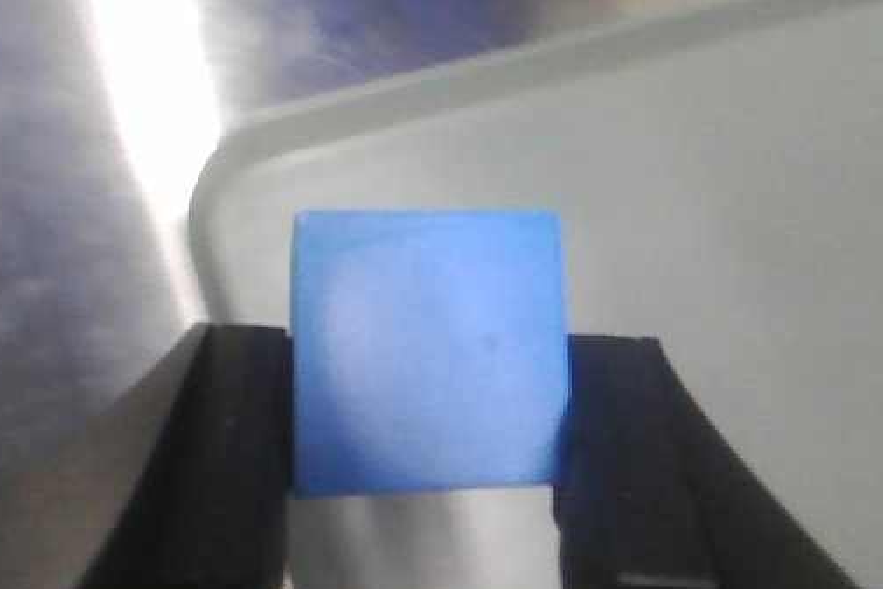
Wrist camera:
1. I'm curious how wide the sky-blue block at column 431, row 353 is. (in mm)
Around 32 millimeters, I'd say.
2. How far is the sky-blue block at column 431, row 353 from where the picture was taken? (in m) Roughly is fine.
The camera is 0.10 meters from the sky-blue block at column 431, row 353.
